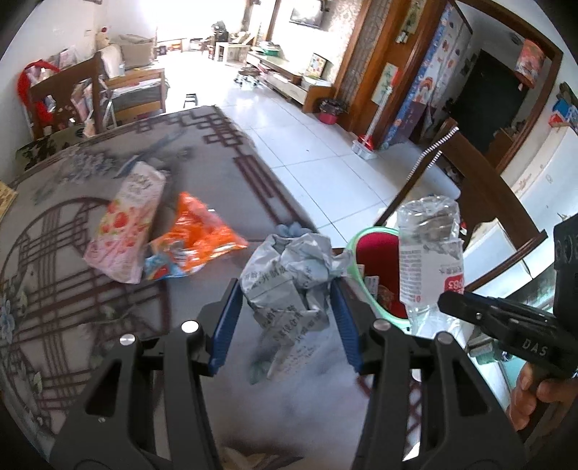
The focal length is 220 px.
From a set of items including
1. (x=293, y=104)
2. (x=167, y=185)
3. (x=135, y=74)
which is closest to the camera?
(x=167, y=185)

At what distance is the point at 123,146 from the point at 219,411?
0.53 m

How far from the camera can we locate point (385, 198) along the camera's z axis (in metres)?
1.71

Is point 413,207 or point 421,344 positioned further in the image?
point 413,207

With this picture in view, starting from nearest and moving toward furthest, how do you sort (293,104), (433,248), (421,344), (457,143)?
1. (421,344)
2. (433,248)
3. (457,143)
4. (293,104)

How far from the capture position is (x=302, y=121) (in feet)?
7.32

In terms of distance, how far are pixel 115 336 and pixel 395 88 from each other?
2379 millimetres

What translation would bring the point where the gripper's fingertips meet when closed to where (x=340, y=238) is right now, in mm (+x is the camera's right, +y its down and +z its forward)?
(329, 38, 1213)

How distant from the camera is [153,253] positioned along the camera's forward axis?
228mm

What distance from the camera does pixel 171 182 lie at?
0.35m

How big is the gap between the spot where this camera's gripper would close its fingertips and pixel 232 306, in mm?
42

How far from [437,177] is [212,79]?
3.41m

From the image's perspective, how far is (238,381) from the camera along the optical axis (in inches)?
7.79

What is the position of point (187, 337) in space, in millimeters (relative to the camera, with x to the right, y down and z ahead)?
(-37, 41, 68)

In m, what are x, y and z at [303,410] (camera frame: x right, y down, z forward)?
(0.018, 0.209, 0.189)

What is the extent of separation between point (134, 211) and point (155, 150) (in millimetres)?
217

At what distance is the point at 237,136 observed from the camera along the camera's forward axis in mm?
470

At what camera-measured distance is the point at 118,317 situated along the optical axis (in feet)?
0.66

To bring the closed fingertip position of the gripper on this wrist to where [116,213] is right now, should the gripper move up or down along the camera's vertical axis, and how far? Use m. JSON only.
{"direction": "up", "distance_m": 0.052}

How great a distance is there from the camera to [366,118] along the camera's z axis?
209.0 cm

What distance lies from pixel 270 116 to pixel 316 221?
4.657 ft

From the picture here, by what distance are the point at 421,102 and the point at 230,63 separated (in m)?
3.40

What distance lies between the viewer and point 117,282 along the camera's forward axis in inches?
8.84

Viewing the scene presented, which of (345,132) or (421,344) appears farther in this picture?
(345,132)

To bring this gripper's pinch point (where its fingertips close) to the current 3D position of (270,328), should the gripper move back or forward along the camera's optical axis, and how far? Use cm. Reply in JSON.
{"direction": "back", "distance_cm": 3.4}

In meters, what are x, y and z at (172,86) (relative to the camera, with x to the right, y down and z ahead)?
(-1.585, -1.929, 2.314)

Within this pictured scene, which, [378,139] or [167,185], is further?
[378,139]
